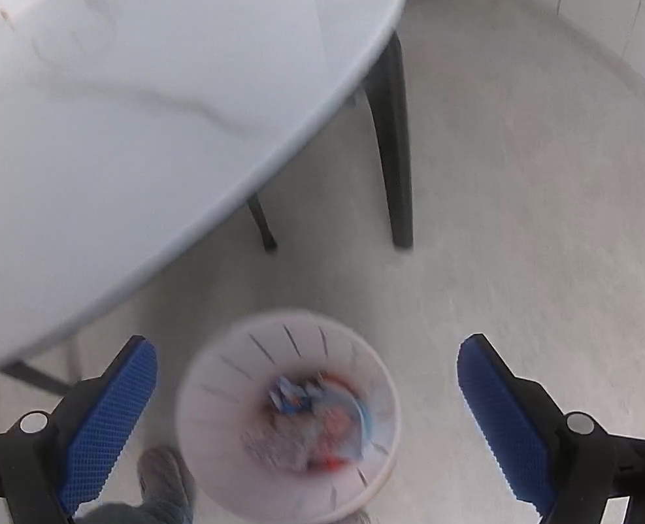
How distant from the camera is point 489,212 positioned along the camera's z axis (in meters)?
1.057

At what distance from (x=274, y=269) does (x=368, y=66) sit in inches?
31.12

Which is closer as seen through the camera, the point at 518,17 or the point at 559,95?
the point at 559,95

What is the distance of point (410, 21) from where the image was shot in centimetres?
149.4

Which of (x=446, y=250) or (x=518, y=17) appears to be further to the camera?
(x=518, y=17)

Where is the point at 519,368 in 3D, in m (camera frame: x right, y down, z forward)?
(0.474, 0.264, 0.868)

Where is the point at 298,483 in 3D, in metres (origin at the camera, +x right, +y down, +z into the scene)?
(-0.031, 0.324, 0.524)

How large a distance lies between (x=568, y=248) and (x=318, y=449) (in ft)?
2.794

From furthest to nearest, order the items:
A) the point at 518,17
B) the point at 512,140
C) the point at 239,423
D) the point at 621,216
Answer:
the point at 518,17 → the point at 512,140 → the point at 621,216 → the point at 239,423

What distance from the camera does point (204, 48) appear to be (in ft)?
1.204

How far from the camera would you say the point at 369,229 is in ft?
3.574

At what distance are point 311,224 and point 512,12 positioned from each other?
144.1cm

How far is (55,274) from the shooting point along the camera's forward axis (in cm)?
26.8

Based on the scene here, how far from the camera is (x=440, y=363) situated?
0.910 metres

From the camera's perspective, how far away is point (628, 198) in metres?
0.996

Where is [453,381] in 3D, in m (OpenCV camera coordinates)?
(0.308, 0.284, 0.885)

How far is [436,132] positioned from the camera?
1.203 meters

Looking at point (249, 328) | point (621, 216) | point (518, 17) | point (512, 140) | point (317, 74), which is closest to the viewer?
point (317, 74)

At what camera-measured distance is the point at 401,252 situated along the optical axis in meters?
1.048

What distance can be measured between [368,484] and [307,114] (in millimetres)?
363

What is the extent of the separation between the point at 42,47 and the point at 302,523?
78.5cm

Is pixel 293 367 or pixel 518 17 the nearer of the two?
pixel 293 367

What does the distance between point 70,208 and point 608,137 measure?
4.952 ft
